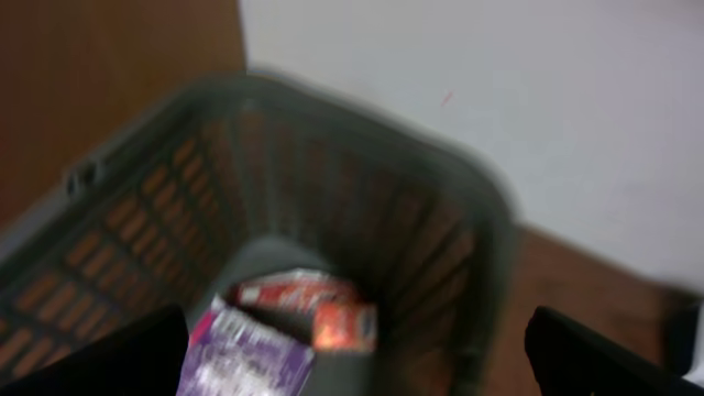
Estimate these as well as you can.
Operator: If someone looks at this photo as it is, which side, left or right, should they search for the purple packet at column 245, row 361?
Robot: left
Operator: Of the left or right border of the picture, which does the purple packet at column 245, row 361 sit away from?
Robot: right
